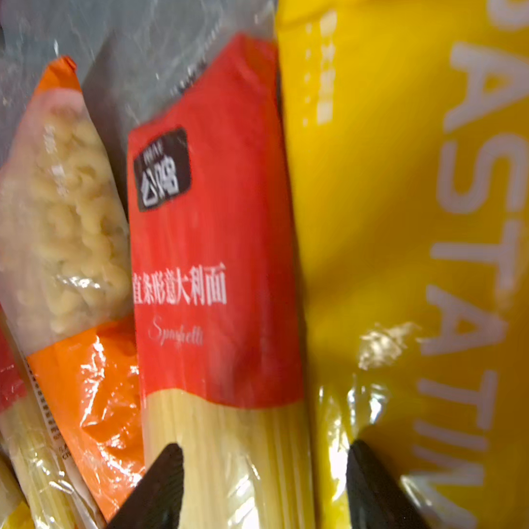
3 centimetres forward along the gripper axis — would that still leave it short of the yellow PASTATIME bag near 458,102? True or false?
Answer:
false
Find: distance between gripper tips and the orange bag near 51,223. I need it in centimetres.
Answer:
15.2 centimetres
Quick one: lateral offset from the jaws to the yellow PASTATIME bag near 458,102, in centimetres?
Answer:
right: 4.4 centimetres
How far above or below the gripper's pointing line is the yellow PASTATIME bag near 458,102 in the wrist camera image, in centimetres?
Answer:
up: 8.7 centimetres
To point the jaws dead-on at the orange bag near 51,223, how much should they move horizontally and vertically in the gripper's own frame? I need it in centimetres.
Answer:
left: 10.6 centimetres and up: 3.5 centimetres
